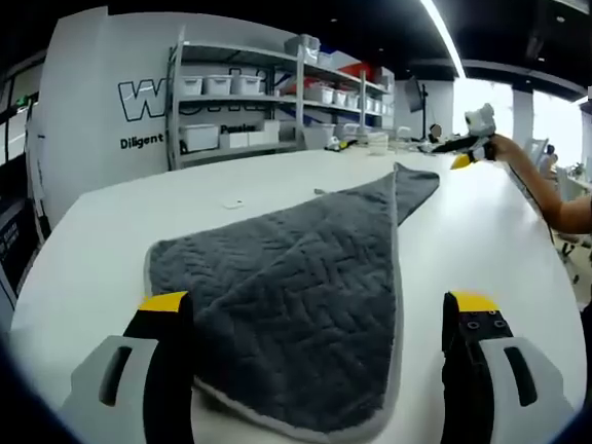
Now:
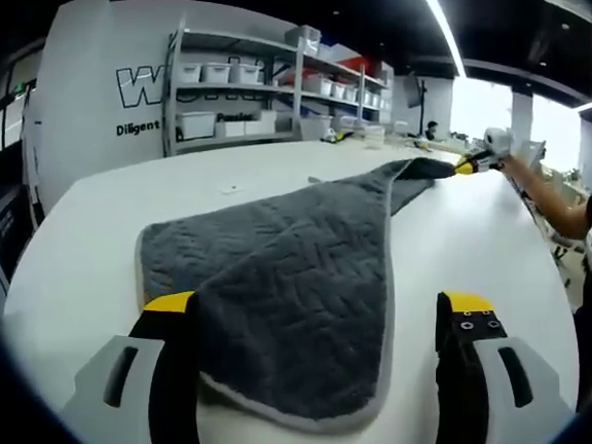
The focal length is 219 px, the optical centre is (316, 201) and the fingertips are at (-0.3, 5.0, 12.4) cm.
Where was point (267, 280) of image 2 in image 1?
[276, 298]
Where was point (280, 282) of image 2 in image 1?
[288, 300]
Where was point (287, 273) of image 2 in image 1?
[295, 290]
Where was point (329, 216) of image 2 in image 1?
[335, 230]
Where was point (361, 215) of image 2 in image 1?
[366, 227]
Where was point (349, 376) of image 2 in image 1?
[356, 390]
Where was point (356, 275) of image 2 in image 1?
[363, 289]
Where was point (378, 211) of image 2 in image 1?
[384, 221]
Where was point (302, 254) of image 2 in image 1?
[309, 270]
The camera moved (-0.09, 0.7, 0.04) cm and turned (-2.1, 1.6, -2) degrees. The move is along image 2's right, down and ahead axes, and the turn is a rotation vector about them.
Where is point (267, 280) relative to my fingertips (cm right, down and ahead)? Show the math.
Match in image 1: (276, 298)
Lens distortion: small
Corrected for the turn = (276, 298) rotated by (2.1, -1.6, 2) degrees = (267, 288)
Disparity in y = 288 - 280 = 8 px, too small to triangulate
Estimated depth ≈ 16.3 cm
Right of the camera ≈ -3.9 cm
Down from the camera ≈ 6.2 cm
Offset = (right, down, depth) - fingertips = (-3.9, 6.2, 16.3) - (-0.3, 5.0, 12.4) = (-3.6, 1.2, 3.9) cm
Between the fingers? no
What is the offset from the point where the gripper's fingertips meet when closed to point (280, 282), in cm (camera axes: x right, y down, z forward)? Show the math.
Match in image 1: (288, 300)
Lens distortion: small
Corrected for the turn = (288, 300) rotated by (2.1, -1.6, 2) degrees = (279, 290)
Disparity in y = 290 - 282 = 8 px, too small to triangulate
Estimated depth ≈ 16.6 cm
Right of the camera ≈ -2.9 cm
Down from the camera ≈ 6.5 cm
Offset = (right, down, depth) - fingertips = (-2.9, 6.5, 16.6) - (-0.3, 5.0, 12.4) = (-2.6, 1.5, 4.2) cm
Between the fingers? no
